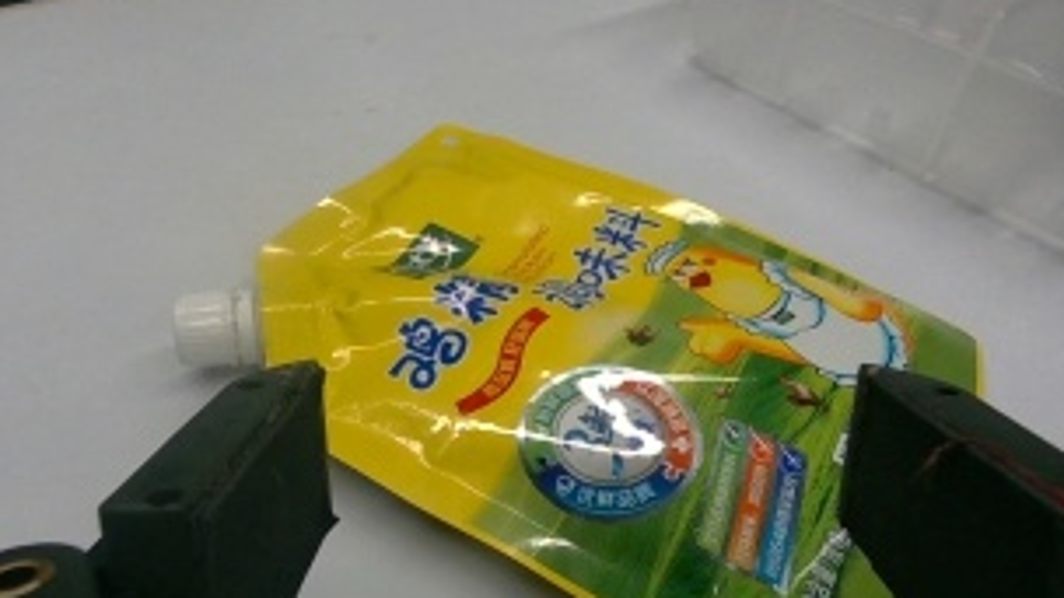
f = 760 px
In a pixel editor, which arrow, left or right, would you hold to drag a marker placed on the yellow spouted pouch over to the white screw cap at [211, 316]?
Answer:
Left
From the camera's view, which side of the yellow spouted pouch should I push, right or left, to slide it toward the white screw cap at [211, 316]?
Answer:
Right
